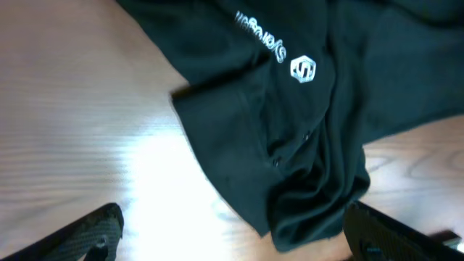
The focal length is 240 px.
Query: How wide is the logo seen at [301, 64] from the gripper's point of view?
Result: about 2.5 cm
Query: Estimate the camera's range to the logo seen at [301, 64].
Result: about 22.6 cm
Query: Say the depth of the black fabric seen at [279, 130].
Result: about 25.0 cm
